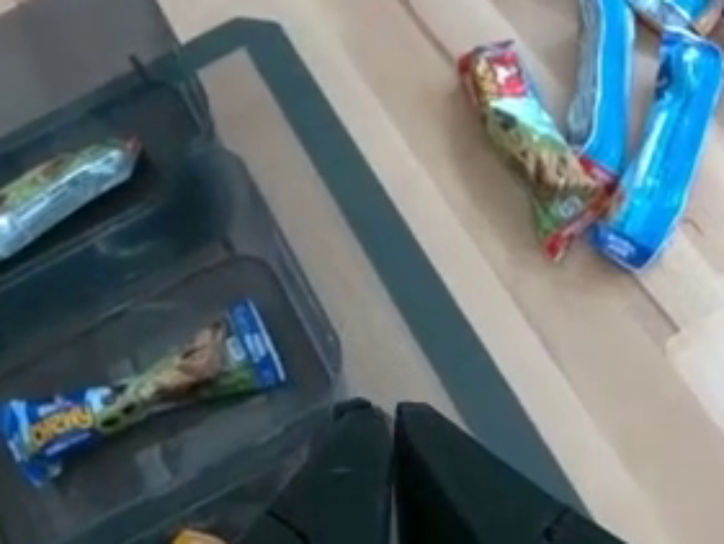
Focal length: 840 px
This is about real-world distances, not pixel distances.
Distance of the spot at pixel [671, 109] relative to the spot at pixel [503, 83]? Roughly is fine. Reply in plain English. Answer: The distance of the spot at pixel [503, 83] from the spot at pixel [671, 109] is about 8 cm.
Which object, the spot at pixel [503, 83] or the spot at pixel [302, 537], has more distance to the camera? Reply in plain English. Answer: In terms of distance to the camera, between the spot at pixel [503, 83] and the spot at pixel [302, 537] the larger belongs to the spot at pixel [503, 83].
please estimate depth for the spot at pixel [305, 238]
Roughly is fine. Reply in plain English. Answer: From the lens, the spot at pixel [305, 238] is about 44 cm away.
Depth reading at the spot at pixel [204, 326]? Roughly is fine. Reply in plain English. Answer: The distance between the lens and the spot at pixel [204, 326] is 42 cm.
